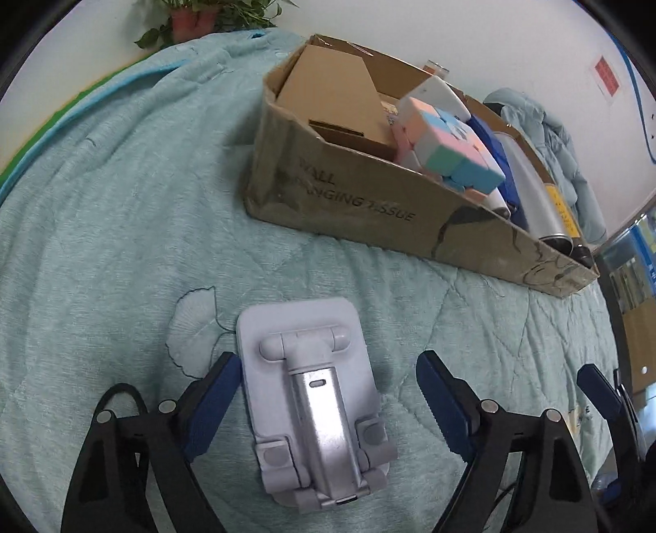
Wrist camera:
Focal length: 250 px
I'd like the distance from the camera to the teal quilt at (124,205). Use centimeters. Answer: 13.7
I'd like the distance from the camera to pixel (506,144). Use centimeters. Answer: 22.5
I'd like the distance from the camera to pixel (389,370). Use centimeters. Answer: 15.1
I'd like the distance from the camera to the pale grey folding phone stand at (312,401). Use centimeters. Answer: 10.8
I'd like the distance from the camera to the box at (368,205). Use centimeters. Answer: 14.4
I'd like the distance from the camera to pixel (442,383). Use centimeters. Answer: 9.1
